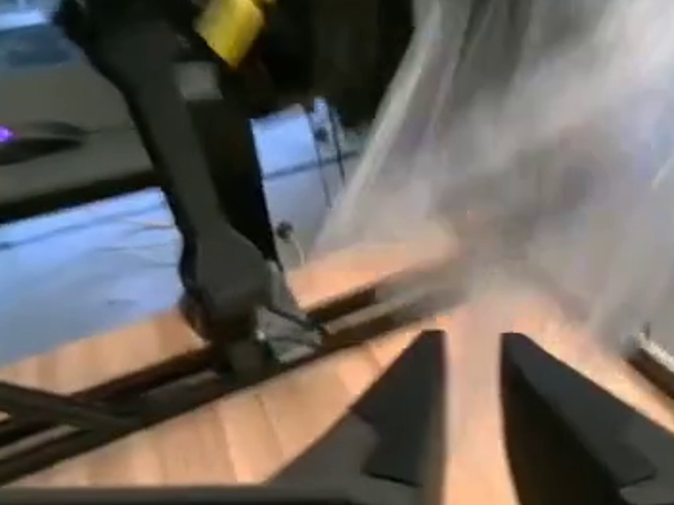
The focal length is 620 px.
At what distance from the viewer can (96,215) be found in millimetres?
2774

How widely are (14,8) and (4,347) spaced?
1733mm

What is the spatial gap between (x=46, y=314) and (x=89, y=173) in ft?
5.007

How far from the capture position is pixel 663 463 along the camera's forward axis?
0.058m

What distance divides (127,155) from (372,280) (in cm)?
37.9

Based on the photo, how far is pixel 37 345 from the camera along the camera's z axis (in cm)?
206.3

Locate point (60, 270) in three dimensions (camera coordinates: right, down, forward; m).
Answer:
(-1.013, 0.068, 2.434)

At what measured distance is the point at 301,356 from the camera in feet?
2.285

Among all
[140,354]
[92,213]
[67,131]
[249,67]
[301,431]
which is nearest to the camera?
[249,67]

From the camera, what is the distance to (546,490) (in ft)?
0.249

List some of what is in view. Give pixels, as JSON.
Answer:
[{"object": "bag", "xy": [561, 134]}]

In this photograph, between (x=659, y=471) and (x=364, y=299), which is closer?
(x=659, y=471)

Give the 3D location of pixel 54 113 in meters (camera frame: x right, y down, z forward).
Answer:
(-0.440, -0.219, 1.034)

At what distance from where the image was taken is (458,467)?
0.558m

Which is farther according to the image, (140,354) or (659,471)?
(140,354)

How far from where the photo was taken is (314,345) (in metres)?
0.703

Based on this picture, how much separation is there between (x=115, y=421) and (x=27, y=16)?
9.720 feet

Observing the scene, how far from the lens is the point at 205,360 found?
2.307 ft
